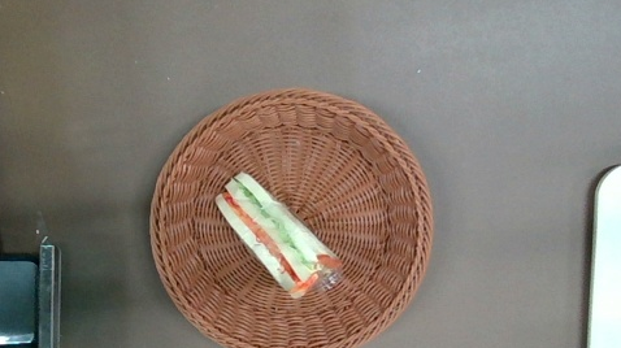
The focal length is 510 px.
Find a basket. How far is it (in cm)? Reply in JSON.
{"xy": [328, 157], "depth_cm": 54.2}
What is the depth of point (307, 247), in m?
0.470
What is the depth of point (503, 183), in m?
0.563
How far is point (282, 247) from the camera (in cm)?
47.6
